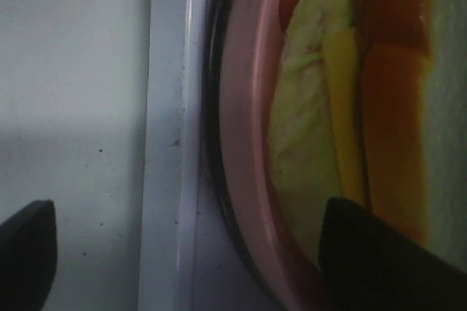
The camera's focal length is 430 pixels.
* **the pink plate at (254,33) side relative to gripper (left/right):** right
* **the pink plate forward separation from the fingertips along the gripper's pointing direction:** 2.4 centimeters
